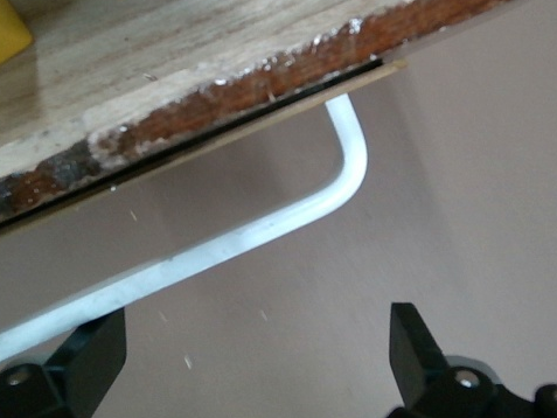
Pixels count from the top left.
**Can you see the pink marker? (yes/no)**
No

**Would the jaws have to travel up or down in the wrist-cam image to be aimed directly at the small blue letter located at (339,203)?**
This photo doesn't show any small blue letter.

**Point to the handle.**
(299,215)

